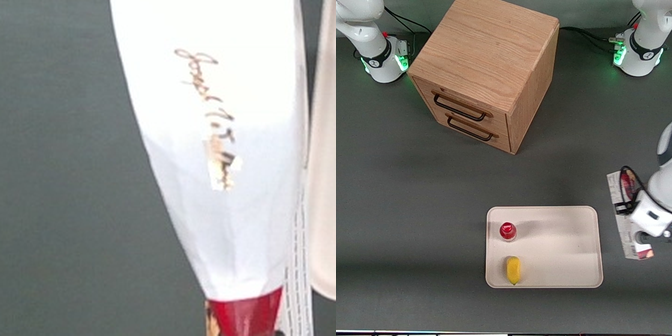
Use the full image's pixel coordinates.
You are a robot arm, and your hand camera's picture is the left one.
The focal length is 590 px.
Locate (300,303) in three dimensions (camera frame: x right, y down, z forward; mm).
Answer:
(84, 86, 363)

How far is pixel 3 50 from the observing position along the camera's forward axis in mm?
392

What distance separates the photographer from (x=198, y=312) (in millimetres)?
398

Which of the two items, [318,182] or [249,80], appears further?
[318,182]

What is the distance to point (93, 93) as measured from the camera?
38.6 cm

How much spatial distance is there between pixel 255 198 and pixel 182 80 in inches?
1.20

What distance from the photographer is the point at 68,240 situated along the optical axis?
1.331 ft

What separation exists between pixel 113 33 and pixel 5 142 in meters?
0.099

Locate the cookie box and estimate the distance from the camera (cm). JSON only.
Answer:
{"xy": [210, 98], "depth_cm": 12.8}

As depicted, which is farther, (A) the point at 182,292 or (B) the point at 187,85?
(A) the point at 182,292

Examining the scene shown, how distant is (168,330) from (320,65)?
0.669 ft

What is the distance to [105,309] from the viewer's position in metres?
0.409

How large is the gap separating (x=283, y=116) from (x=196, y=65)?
0.022 metres

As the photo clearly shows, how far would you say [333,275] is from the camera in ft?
1.228

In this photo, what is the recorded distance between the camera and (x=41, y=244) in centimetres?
41.0

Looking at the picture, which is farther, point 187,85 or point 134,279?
point 134,279

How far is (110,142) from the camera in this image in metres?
0.389

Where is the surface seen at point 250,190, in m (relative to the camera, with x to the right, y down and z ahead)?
(0.019, 0.005, 0.130)
